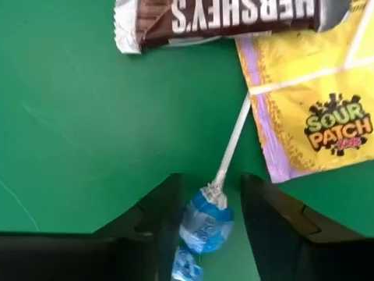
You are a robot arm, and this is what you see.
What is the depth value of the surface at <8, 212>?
Its depth is about 4.6 in.
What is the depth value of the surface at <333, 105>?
Its depth is about 3.7 in.
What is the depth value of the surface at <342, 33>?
Its depth is about 3.6 in.
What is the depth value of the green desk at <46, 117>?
Its depth is about 4.5 in.
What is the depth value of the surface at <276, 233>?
Its depth is about 2.8 in.
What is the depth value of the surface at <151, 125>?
Its depth is about 4.4 in.
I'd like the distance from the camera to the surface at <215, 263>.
Looks like 4.4 in.
